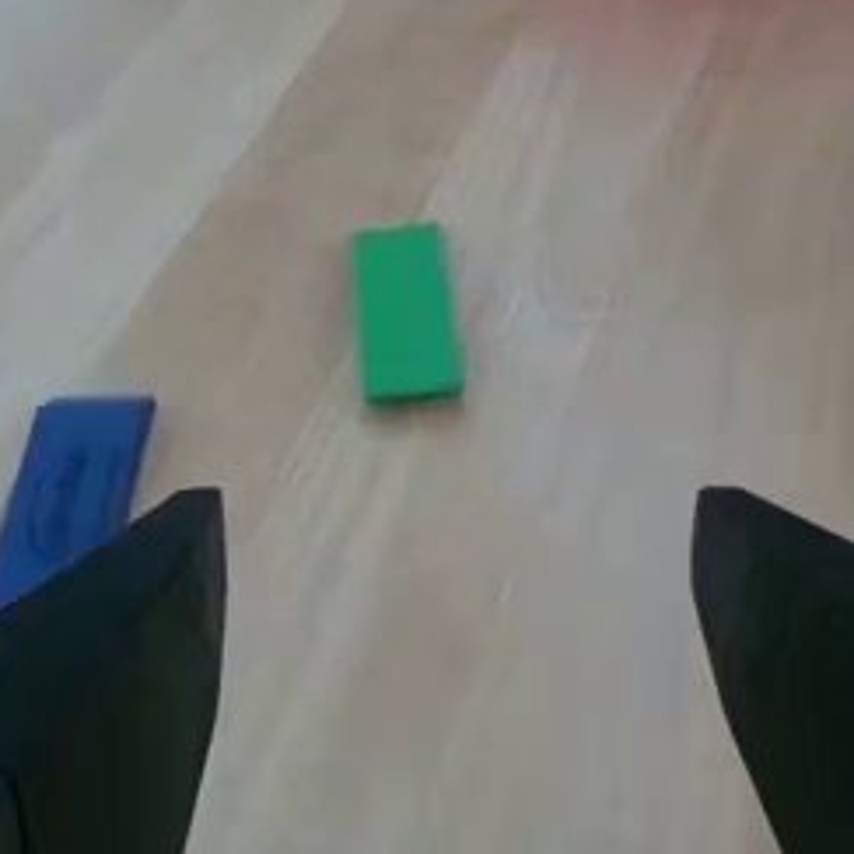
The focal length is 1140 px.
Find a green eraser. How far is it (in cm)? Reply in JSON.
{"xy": [404, 299], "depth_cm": 22.4}
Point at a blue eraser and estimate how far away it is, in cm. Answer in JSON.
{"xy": [68, 505], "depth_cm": 20.1}
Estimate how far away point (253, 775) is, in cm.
17.3
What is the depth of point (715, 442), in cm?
20.1
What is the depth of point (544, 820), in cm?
16.4
